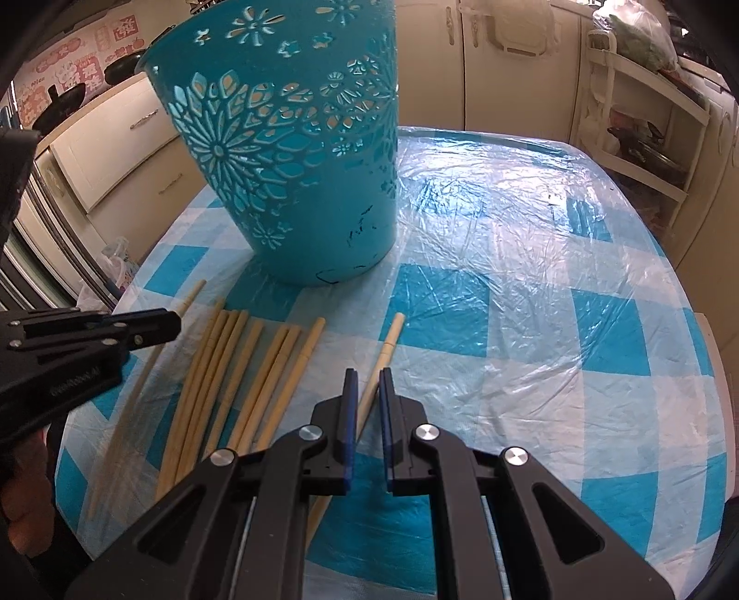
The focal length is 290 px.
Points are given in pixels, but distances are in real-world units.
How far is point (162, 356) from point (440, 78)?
97.4 centimetres

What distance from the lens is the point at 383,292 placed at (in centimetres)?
16.0

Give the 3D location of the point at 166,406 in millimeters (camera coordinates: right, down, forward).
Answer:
(-122, 58, 130)

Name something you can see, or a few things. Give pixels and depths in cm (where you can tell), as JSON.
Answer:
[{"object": "blue-and-white checked cloth", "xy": [531, 323], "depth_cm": 13.4}, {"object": "open shelf", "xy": [647, 139]}]

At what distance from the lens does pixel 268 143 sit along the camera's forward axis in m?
0.090

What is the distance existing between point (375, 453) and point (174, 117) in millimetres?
170

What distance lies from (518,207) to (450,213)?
0.059 metres

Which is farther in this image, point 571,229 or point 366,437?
point 571,229

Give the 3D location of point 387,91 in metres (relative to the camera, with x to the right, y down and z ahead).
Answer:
(0.008, -0.096, 0.098)

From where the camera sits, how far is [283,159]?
0.320 ft

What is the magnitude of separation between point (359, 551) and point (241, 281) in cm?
17.5

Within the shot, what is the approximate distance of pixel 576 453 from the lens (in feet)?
0.293

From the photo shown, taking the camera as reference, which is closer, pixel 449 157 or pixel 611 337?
pixel 611 337

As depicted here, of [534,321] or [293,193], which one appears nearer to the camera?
[293,193]

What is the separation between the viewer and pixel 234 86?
0.217ft

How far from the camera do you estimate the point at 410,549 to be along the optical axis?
0.265ft

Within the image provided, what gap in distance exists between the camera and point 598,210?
0.590ft

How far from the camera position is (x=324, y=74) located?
0.242 ft
